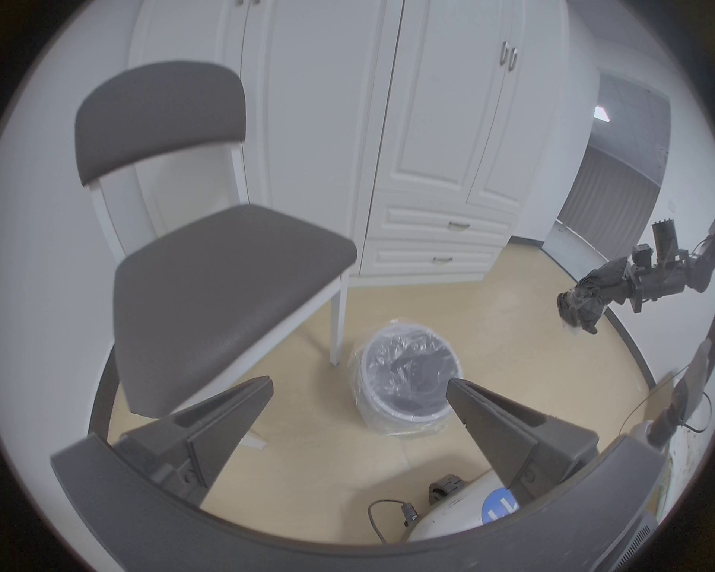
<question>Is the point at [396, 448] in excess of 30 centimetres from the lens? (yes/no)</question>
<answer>yes</answer>
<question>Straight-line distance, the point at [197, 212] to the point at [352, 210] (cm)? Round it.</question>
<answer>52 centimetres</answer>
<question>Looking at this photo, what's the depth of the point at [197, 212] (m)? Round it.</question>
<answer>0.50 metres</answer>
